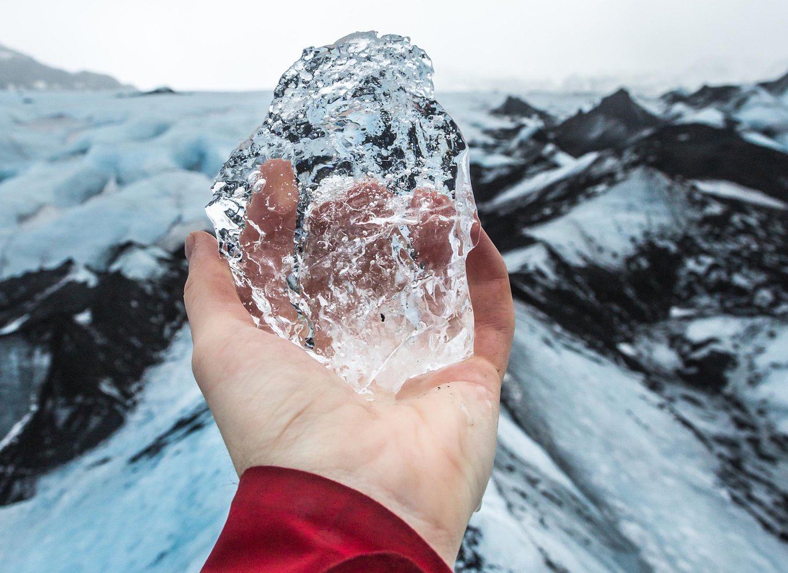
how wide would u say the clear ice block near [354, 215] is
A. 0.02 m
B. 0.01 m
C. 0.08 m
D. 0.05 m
C.
What's the depth to the clear ice block near [354, 215]?
A. 0.35 m
B. 0.69 m
C. 1.36 m
D. 0.18 m
D.
